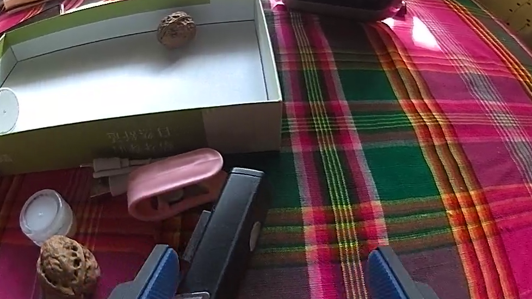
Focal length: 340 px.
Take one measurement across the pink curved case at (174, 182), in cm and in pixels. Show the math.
Actual size ≈ 2.6 cm
Endpoints: (167, 157), (182, 212)
Size in pixels = √((182 - 167)² + (212 - 157)²) = 57 px
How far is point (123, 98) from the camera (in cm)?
20.4
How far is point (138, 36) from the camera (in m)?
0.25
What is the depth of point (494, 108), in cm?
20.7
